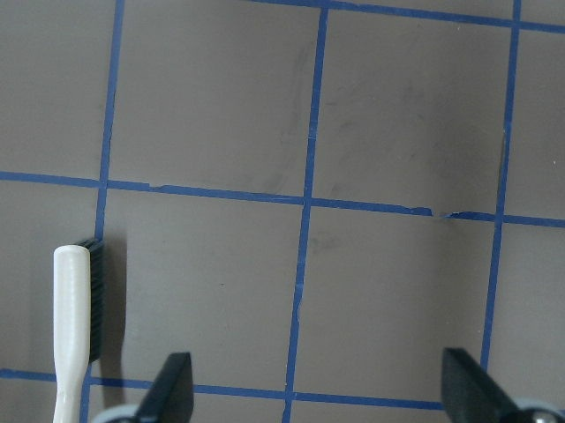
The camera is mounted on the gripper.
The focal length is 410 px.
the spot at pixel (x=79, y=170) observed depth: 48.5 centimetres.
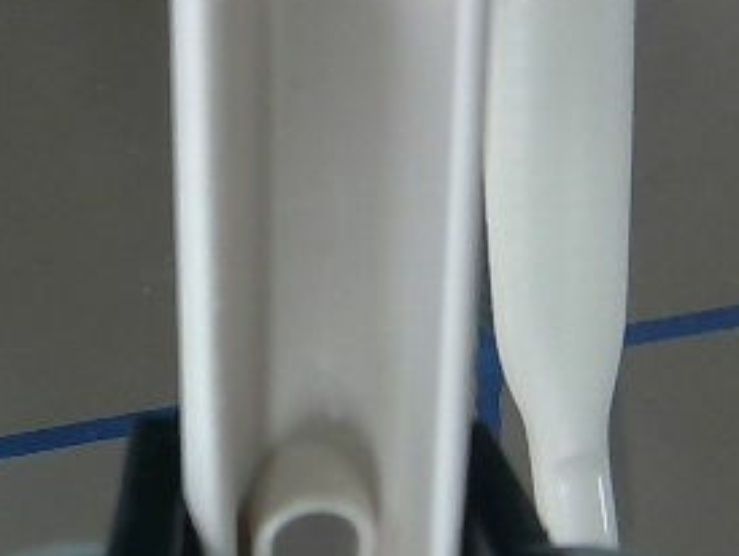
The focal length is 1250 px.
the spot at pixel (x=645, y=403) observed depth: 43.9 centimetres.
